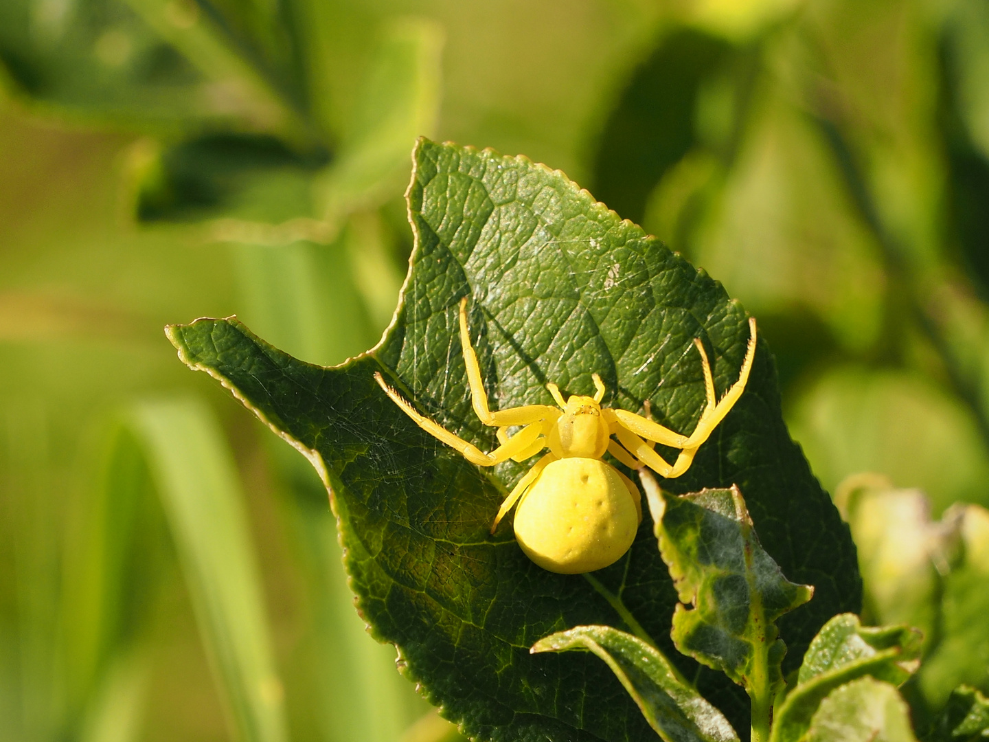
In the real world, how wide is the yellow crab spider @ (573, 466), in centimeters?
=> 2 cm.
What depth would a depth sensor at the camera report for the yellow crab spider @ (573, 466), in centimeters?
=> 8 cm.
